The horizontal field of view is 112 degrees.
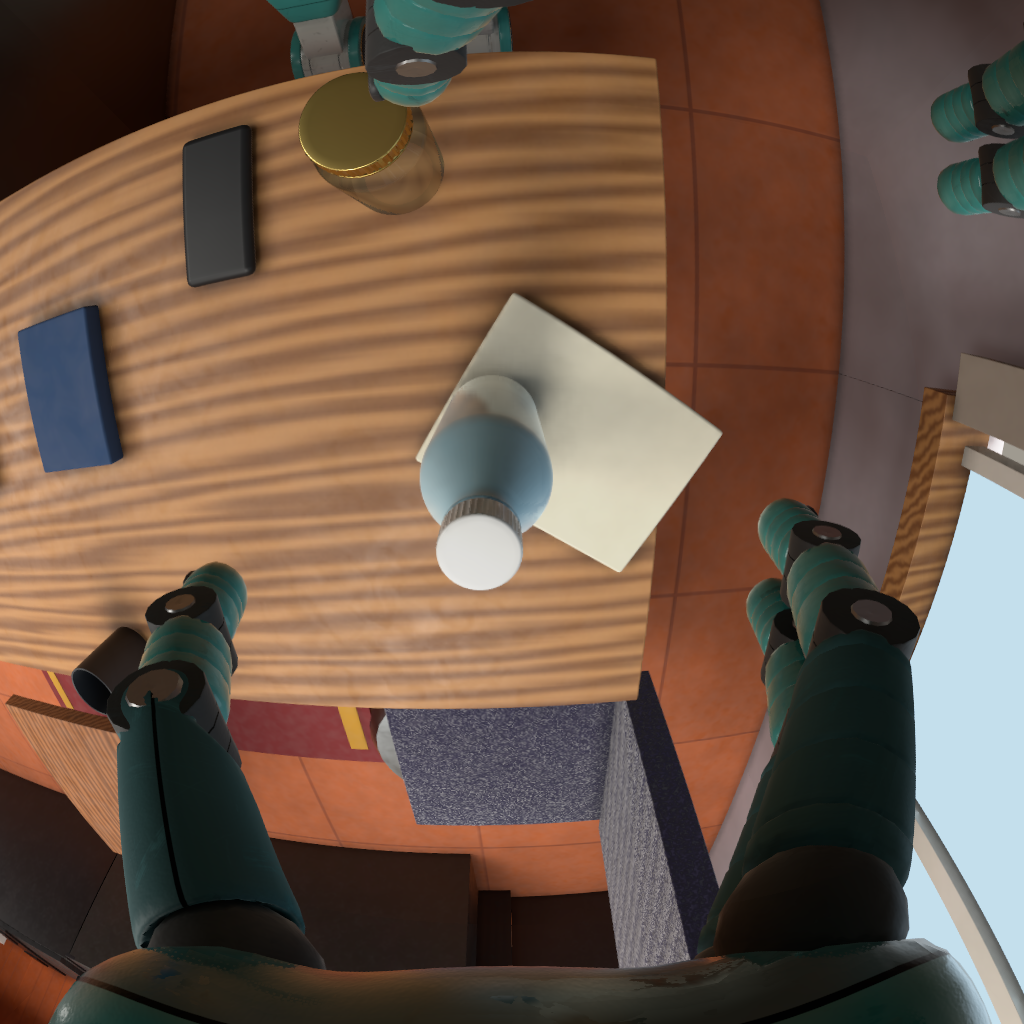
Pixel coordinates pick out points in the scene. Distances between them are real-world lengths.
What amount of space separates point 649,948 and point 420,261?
80.1 centimetres

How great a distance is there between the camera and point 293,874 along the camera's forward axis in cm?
167.3

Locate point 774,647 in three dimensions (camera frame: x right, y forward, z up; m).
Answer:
(0.060, 0.107, -0.031)

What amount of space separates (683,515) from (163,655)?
1267 mm

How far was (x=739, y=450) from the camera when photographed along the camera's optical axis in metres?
1.185

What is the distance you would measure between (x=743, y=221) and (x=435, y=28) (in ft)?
3.955

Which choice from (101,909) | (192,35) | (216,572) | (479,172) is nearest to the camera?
(216,572)

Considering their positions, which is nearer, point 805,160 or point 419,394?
point 419,394

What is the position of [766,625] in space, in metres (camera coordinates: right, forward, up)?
(0.062, 0.116, -0.028)

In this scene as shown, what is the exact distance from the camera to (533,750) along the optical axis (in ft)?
2.798

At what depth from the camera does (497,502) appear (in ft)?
0.648

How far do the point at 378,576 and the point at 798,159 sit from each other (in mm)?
1259

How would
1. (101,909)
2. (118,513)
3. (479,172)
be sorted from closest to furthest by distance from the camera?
(479,172), (118,513), (101,909)

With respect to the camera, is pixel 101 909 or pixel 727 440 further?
pixel 101 909

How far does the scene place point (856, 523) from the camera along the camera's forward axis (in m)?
1.077

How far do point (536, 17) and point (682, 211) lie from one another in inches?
22.10

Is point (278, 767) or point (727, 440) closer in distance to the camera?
point (727, 440)

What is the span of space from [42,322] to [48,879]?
2860mm

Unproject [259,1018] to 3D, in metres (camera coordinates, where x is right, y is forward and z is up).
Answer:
(-0.017, 0.021, -0.035)

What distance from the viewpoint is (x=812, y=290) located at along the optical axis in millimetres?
1028

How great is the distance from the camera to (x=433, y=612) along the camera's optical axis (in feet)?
1.557

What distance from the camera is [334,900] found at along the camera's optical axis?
1.583m

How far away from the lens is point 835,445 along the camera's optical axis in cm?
115.3
